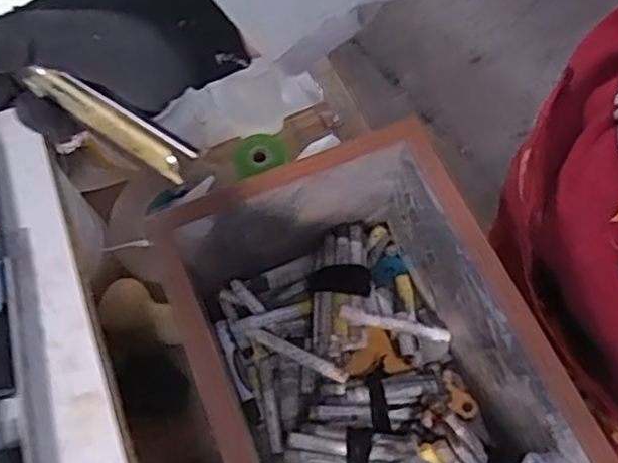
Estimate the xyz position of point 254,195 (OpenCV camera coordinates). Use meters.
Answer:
(-0.043, -0.028, 0.515)

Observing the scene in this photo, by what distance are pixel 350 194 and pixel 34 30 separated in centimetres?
33.0

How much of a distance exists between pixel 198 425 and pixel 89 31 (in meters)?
0.439

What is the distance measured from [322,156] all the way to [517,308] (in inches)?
7.40

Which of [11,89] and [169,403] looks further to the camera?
[169,403]

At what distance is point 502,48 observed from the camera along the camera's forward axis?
153.6cm

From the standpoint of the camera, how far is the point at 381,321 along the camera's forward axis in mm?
593

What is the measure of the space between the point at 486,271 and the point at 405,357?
6.54 inches

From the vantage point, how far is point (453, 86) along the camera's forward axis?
151.6 cm

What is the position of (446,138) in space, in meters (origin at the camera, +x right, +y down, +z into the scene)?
(0.300, -0.205, 1.450)

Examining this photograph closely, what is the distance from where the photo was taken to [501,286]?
0.472 metres

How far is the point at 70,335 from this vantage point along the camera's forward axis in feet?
0.990

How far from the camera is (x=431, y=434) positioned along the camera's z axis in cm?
52.6

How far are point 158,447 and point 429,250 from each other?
311mm

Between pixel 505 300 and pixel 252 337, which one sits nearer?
pixel 505 300

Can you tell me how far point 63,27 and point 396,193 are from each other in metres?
0.362

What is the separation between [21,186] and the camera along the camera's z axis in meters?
0.337

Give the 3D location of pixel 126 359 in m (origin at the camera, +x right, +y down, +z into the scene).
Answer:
(-0.179, 0.125, 0.644)

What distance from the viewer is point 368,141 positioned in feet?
1.746

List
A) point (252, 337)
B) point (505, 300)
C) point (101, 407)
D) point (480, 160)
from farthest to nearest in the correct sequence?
point (480, 160) > point (252, 337) > point (505, 300) > point (101, 407)

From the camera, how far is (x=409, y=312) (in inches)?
25.00

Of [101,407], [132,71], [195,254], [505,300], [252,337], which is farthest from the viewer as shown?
[252,337]
